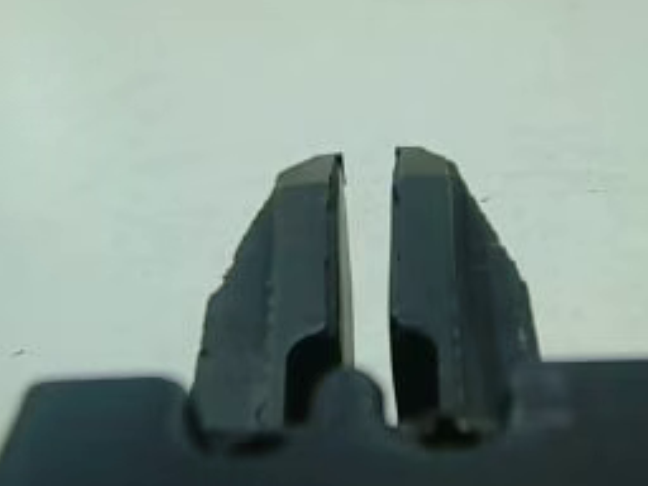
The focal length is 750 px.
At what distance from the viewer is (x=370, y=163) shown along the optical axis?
29.6 centimetres

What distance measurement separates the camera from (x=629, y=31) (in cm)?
37.3

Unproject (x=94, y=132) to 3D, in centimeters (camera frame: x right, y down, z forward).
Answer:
(-10.6, -5.1, 35.3)

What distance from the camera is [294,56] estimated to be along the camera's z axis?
0.402 meters

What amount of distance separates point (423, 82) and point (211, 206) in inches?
5.11

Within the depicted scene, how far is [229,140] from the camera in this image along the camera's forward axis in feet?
1.076

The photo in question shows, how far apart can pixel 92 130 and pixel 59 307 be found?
133 millimetres

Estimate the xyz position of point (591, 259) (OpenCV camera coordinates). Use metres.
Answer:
(0.083, 0.005, 0.229)

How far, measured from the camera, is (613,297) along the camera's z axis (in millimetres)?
213

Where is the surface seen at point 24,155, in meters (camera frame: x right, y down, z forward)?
(-0.133, -0.039, 0.340)

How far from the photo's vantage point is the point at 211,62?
0.409 meters

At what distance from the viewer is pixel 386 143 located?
12.10 inches

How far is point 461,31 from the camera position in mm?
402

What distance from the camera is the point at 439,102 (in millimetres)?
332
